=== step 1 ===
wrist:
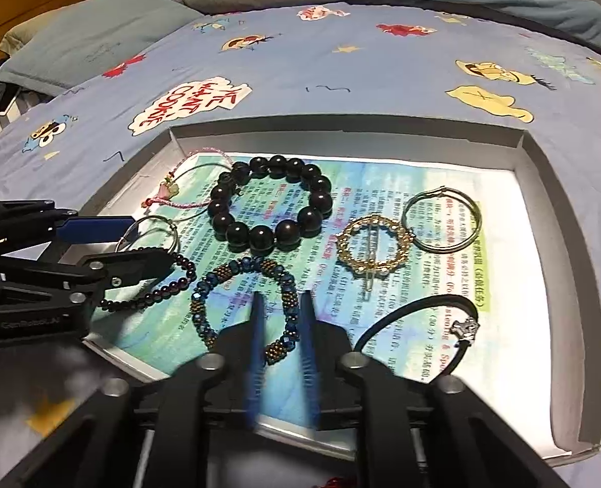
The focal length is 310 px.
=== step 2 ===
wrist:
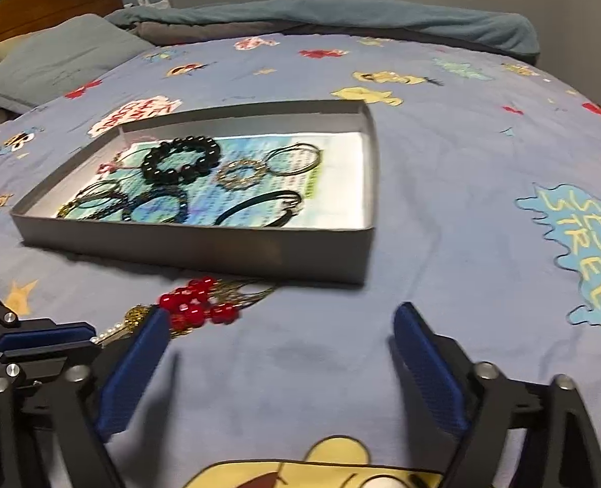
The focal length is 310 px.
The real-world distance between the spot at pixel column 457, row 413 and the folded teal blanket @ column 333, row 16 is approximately 121 cm.
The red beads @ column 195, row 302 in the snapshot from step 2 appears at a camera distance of 15 cm.
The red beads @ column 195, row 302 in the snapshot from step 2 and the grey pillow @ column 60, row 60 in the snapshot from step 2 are 109 cm apart.
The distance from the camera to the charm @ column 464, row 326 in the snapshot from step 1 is 12 cm.
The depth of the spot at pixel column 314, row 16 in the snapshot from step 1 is 66 cm.
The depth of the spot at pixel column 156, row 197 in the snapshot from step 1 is 22 cm.
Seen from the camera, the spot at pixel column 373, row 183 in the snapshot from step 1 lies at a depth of 20 cm.
